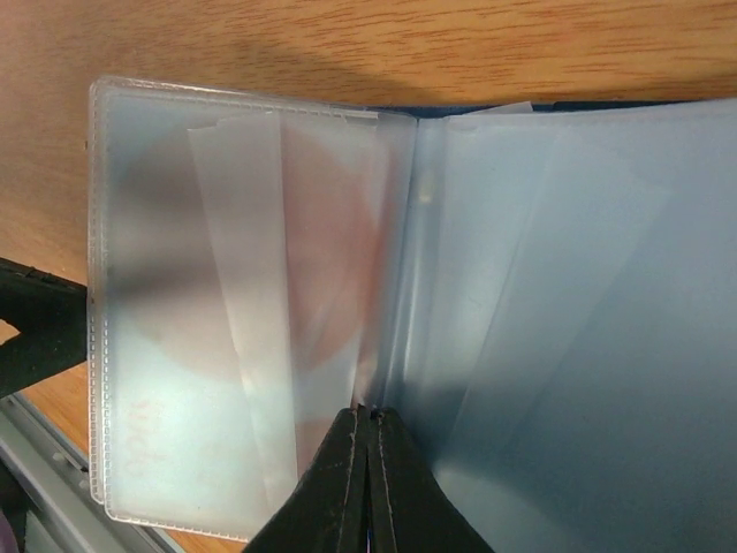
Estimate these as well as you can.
Q: What depth would a depth sensor at the camera report for the spot at pixel (207, 333) in centimetres? No need to be exact. Leave out the unit.
A: 11
Q: depth check: the spot at pixel (103, 528) vs the spot at pixel (591, 213), which is farther
A: spot at pixel (103, 528)
Q: Does the spot at pixel (647, 524) lie beyond 4 centimetres of the camera? True or false?
A: True
Q: Checking: how far is the spot at pixel (688, 317) from the spot at pixel (647, 524) in centimetres? No need to be exact. Leave out the unit.
A: 4
Q: Can you estimate how far the spot at pixel (591, 213) is from the spot at pixel (209, 173) in centimetres? No need to be exact. Leave out the unit.
A: 8
Q: Depth check: which is nearer the camera, the spot at pixel (209, 173) or the spot at pixel (721, 387)?
A: spot at pixel (721, 387)
Q: What is the depth value of the spot at pixel (688, 317) in centimetres? No need to be exact. Leave out the unit.
A: 7
